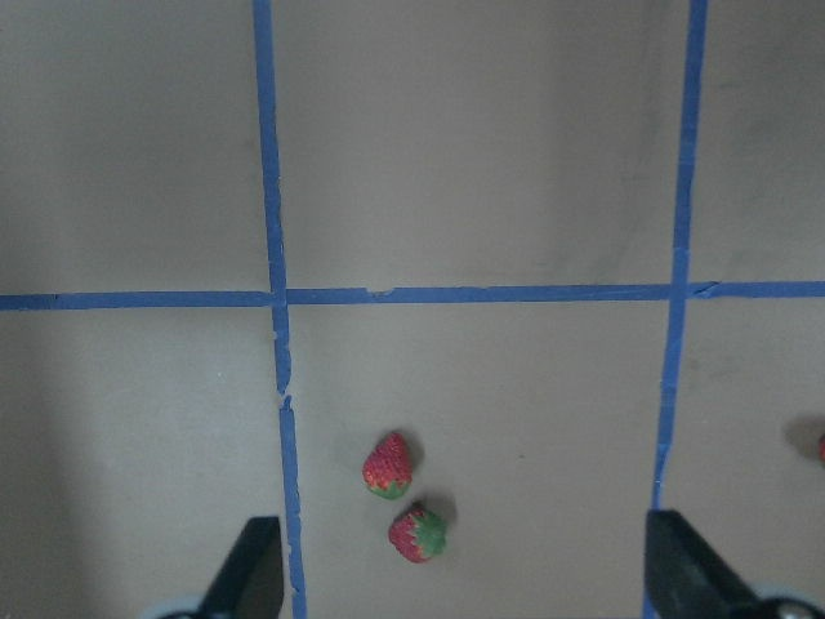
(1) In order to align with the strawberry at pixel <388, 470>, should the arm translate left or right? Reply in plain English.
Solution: For alignment with the strawberry at pixel <388, 470>, the direction of travel is left.
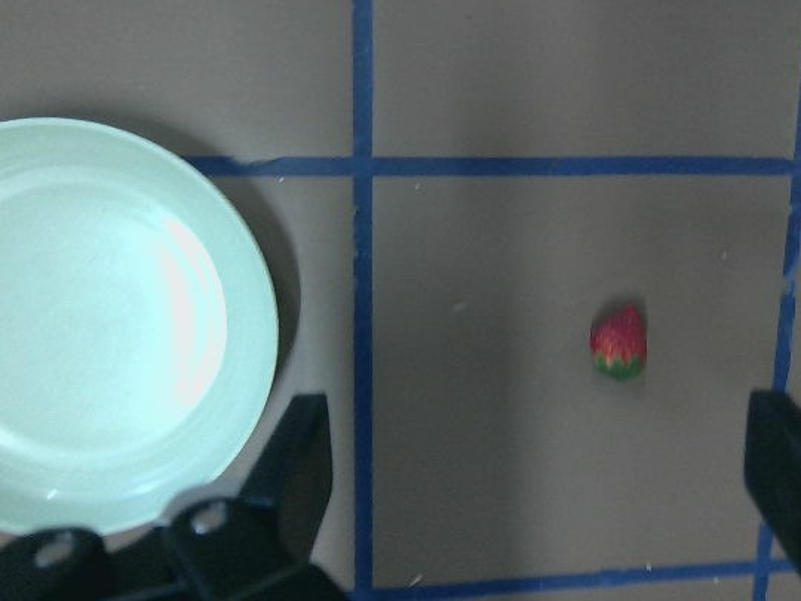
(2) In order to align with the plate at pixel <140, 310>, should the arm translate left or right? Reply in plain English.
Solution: For alignment with the plate, the direction of travel is left.
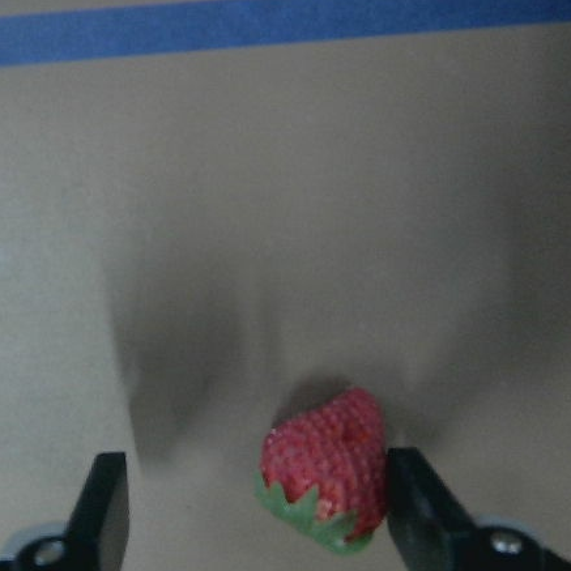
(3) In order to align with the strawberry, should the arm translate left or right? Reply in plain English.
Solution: For alignment with the strawberry, the direction of travel is right.
